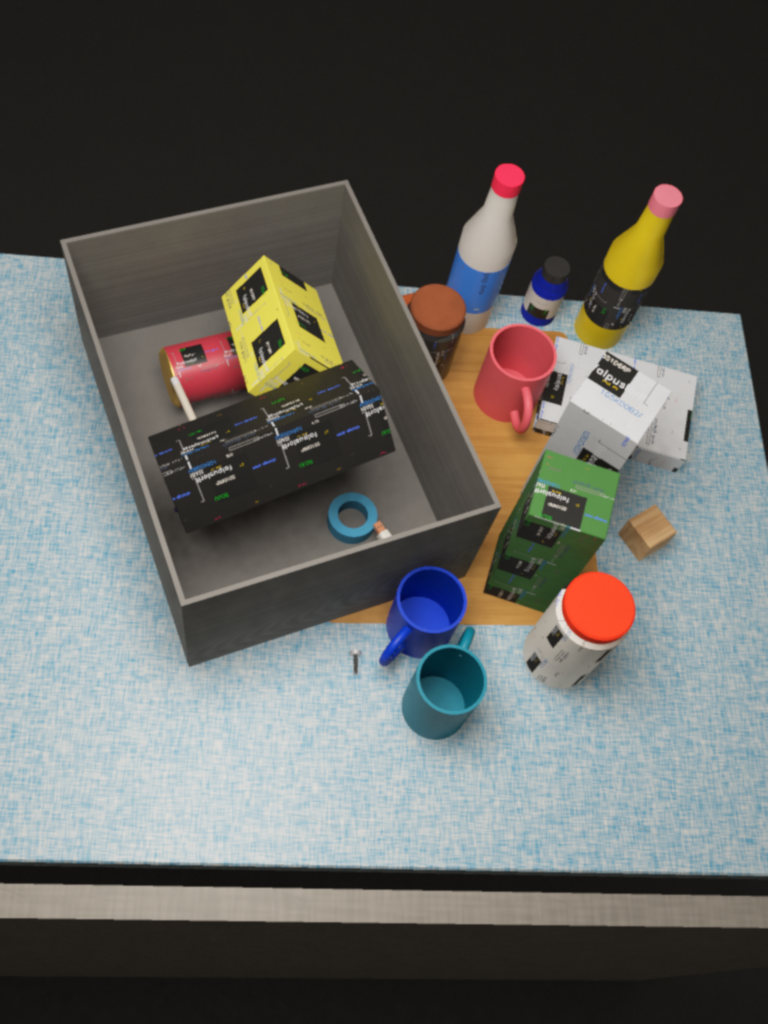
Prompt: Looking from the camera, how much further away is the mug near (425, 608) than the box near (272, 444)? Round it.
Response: 15 centimetres

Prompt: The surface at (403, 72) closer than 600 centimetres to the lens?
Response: yes

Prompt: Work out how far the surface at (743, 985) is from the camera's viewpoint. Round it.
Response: 159 centimetres

